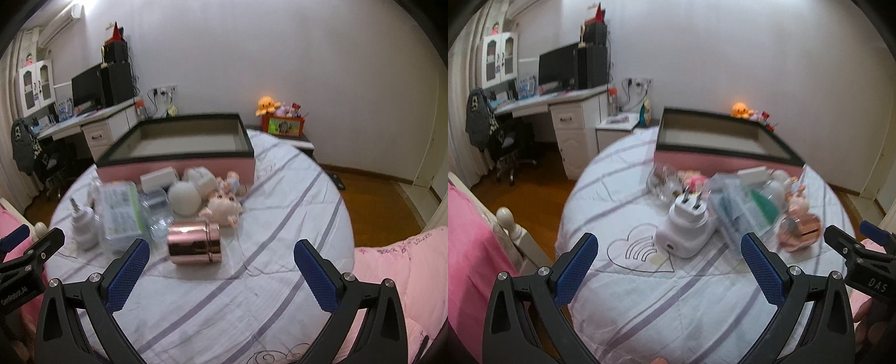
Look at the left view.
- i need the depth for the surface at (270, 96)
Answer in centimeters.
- 124.6 cm
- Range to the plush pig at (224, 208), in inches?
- 8.1 in
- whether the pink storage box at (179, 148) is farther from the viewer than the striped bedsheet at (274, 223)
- Yes
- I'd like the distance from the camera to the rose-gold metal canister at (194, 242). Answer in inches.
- 6.2 in
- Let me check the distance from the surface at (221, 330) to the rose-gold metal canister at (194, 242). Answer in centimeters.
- 8.8 cm
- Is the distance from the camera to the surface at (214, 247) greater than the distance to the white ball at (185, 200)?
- No
